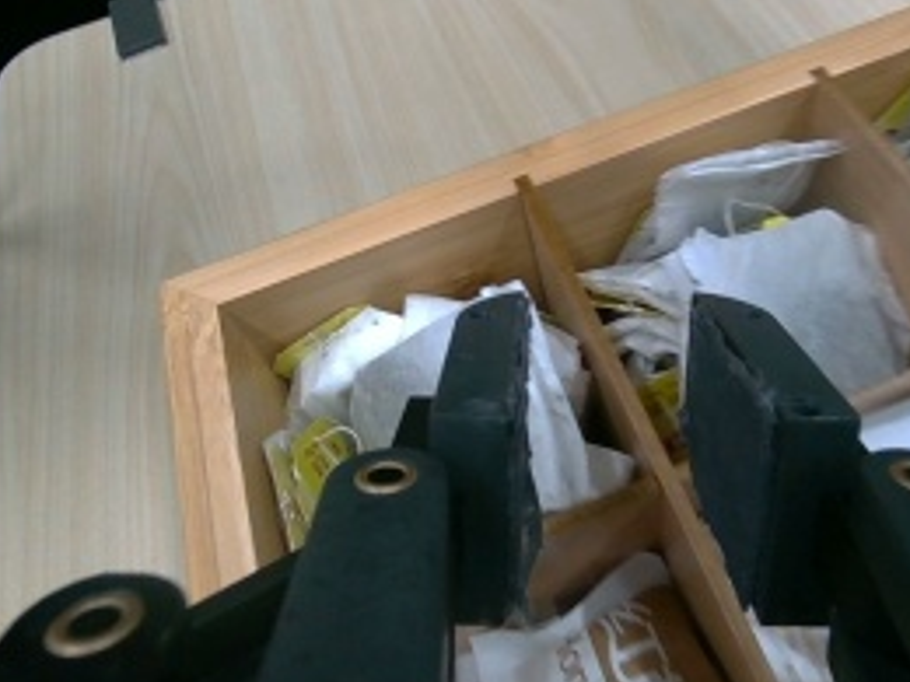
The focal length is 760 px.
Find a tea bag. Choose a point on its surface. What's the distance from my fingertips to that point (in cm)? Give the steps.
Where the fingertips would meet: pixel (600, 347), depth ≈ 11.2 cm
Tea bag: pixel (757, 176), depth ≈ 15.9 cm
Forward = object depth − fingertip depth = 15.9 − 11.2 = 4.7 cm
Right of the fingertips ≈ 3.7 cm
Down from the fingertips ≈ -3.3 cm
Straight-line distance = √(forward² + right² + down²) = √(4.7² + 3.7² + (-3.3)²) = 6.8 cm
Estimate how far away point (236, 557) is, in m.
0.127
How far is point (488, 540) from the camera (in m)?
0.074
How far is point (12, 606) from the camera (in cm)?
20.4
